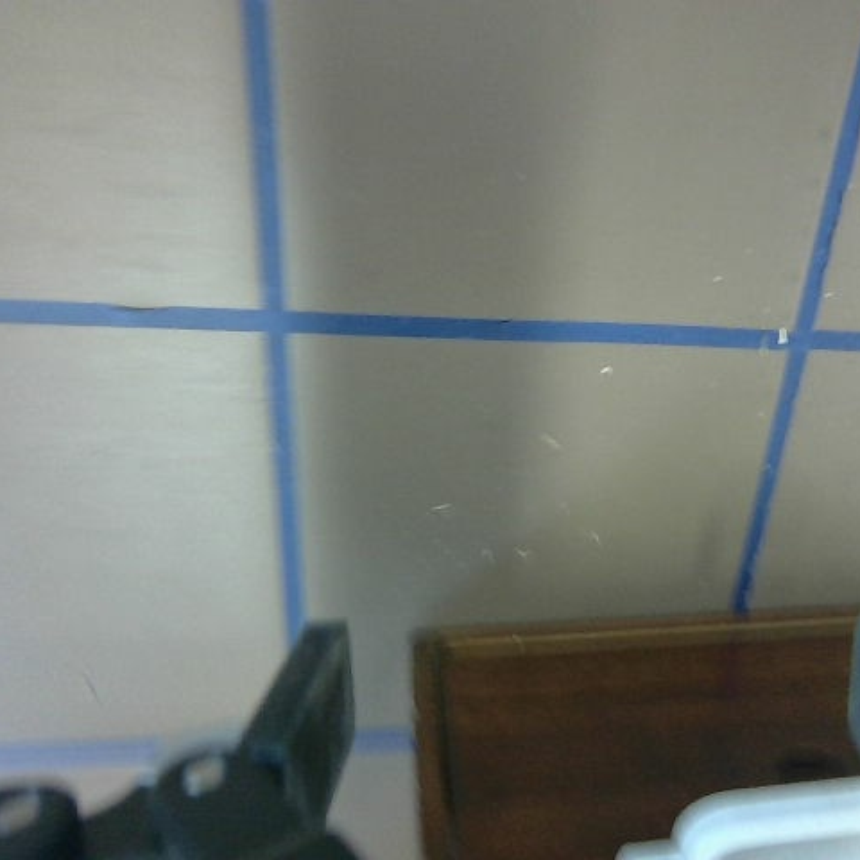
From the fingertips, how far forward (along the gripper axis) is the brown drawer box at (672, 699)? A rough figure will do. Write numbers in words.
=> two hundred twenty-one millimetres
From the jaws, how far left or right is the brown drawer box at (672, 699)? A rough figure will do. Write numbers in words.
=> right forty-seven millimetres
Is the brown drawer box at (672, 699) higher or lower than the gripper's aim point in the wrist camera, and by what distance? A rough figure will do. Write numbers in words.
=> down one hundred forty millimetres
